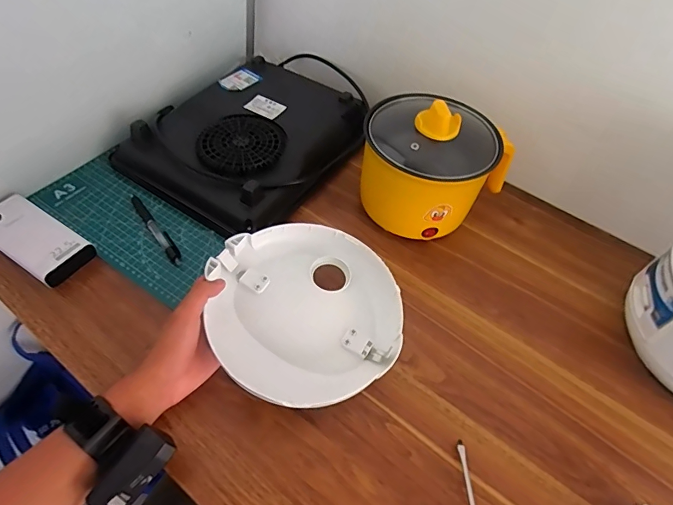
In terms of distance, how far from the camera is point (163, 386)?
38.6 centimetres

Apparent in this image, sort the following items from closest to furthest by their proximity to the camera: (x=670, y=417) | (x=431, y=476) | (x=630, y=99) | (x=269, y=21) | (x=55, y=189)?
(x=431, y=476)
(x=670, y=417)
(x=55, y=189)
(x=630, y=99)
(x=269, y=21)

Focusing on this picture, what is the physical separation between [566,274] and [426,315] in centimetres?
21.4

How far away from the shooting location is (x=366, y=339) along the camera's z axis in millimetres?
449

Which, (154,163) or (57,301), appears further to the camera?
(154,163)

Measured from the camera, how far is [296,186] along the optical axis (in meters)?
0.580

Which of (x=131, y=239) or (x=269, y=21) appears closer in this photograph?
(x=131, y=239)

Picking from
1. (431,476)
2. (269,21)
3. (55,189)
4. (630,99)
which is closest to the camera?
(431,476)

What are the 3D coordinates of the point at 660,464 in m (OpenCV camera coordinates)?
(0.327, 0.214, 0.431)

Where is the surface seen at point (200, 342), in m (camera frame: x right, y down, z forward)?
(-0.134, 0.088, 0.412)

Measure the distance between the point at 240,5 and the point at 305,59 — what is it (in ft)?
0.464

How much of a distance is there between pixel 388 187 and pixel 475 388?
26.1 centimetres

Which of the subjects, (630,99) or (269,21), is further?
(269,21)

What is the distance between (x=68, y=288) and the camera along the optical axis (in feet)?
1.622

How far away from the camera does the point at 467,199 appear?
0.553m

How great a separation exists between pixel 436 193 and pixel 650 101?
0.395 meters

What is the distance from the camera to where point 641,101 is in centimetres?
64.7

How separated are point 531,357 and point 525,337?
2.4 centimetres

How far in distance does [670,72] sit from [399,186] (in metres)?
0.452

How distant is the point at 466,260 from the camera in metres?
0.576

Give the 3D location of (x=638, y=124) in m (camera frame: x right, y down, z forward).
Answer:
(0.462, -0.196, 0.653)

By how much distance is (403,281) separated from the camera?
538 mm

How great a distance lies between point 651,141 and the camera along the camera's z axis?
64.7cm
